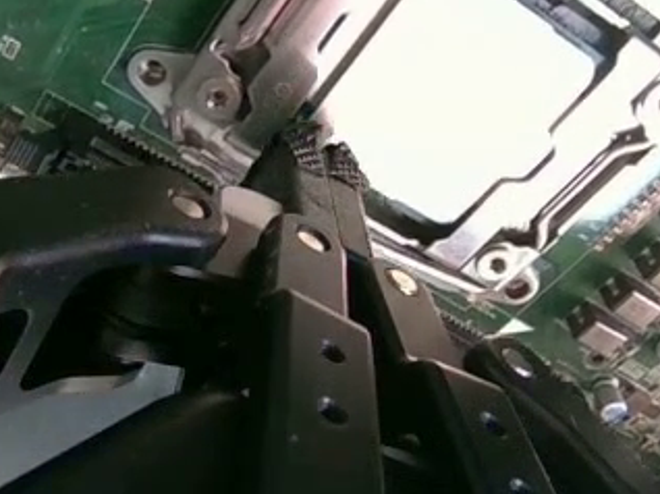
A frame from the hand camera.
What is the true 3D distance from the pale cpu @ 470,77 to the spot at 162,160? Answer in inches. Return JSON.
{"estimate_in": 2.5}

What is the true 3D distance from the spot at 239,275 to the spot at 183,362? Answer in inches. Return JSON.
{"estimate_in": 0.5}

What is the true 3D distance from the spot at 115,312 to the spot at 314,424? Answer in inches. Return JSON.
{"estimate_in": 1.5}

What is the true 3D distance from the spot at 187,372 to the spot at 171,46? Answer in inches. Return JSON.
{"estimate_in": 2.8}

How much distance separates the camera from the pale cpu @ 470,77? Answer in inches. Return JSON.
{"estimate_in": 5.9}

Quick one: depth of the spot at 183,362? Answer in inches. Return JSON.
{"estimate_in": 4.3}

